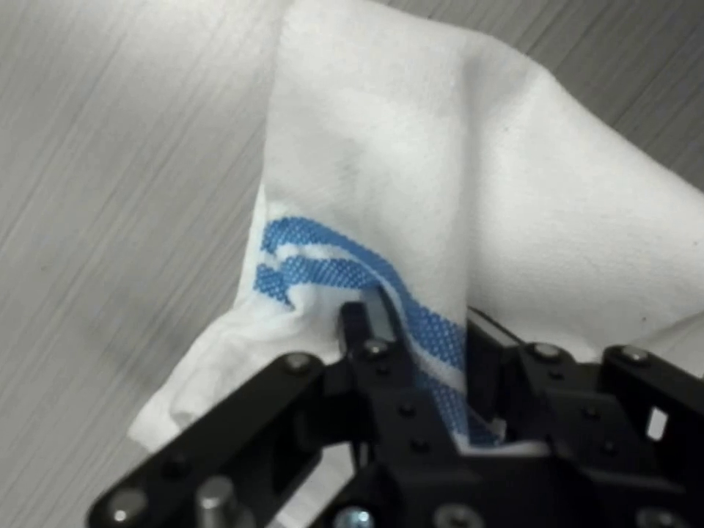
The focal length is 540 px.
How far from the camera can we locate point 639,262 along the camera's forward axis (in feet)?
0.477

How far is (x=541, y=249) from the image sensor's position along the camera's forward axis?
0.149 meters

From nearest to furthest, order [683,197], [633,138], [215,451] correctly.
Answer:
[215,451] < [683,197] < [633,138]

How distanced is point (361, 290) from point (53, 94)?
0.398 ft

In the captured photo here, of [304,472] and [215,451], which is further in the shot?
[304,472]

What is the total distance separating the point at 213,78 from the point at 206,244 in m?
0.054

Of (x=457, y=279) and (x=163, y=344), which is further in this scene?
(x=163, y=344)

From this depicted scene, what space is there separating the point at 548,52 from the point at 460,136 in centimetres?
4.7

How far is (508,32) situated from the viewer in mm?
160

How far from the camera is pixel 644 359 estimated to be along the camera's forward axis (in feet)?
0.432

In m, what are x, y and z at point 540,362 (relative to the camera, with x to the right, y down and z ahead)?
(0.044, 0.023, 0.129)

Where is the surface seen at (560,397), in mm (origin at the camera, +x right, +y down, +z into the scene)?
(40, 26, 106)

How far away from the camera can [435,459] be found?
3.42 inches

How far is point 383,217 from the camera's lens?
14.6 cm

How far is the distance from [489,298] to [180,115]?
11.2 cm

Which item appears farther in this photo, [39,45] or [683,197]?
[39,45]

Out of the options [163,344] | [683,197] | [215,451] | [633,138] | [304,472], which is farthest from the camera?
[163,344]

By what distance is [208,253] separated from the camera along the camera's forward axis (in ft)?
0.589

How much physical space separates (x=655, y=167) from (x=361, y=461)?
10.6 cm

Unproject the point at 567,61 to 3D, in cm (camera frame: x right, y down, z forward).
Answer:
(6.2, -5.8, 16.1)

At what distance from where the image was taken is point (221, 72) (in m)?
0.168

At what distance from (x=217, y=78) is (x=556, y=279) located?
118 millimetres

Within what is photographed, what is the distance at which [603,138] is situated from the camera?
14.6cm
